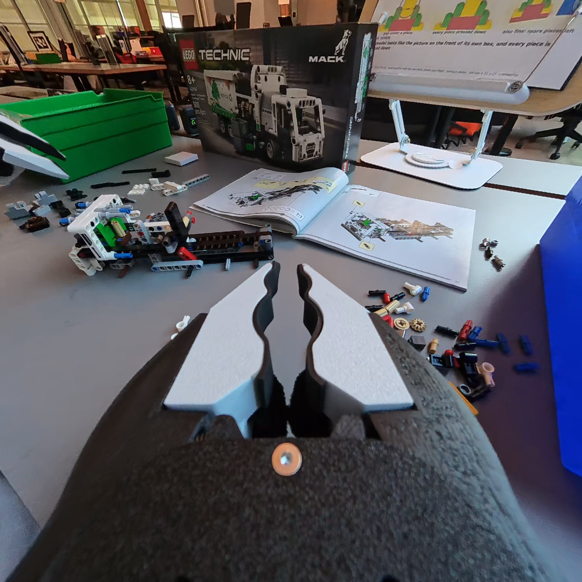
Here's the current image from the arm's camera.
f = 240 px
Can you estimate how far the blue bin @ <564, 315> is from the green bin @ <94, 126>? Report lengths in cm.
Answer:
71.5 centimetres
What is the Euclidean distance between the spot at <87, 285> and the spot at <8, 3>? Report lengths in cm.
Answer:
About 772.2 centimetres.
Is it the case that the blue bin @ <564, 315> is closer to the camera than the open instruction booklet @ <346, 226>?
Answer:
yes
